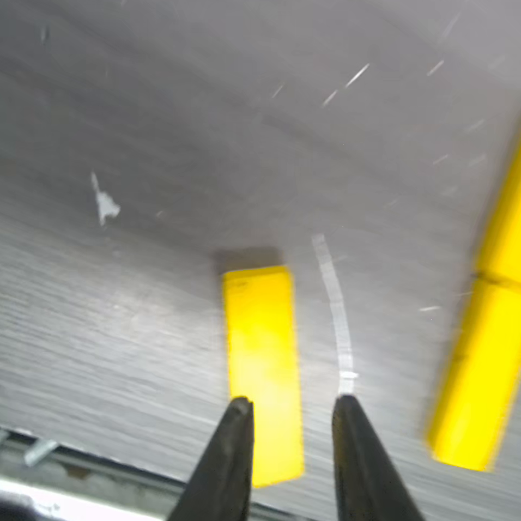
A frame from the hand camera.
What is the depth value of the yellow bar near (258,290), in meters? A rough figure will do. 0.15
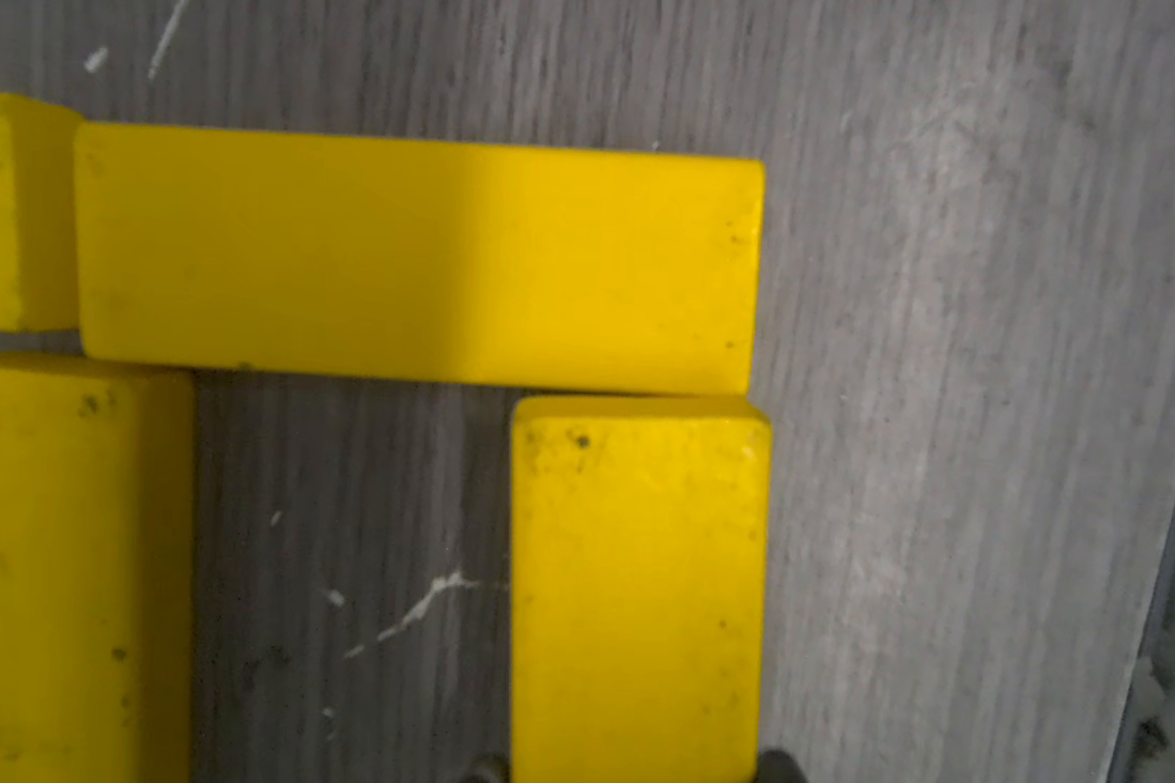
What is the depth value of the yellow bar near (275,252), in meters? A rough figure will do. 0.09
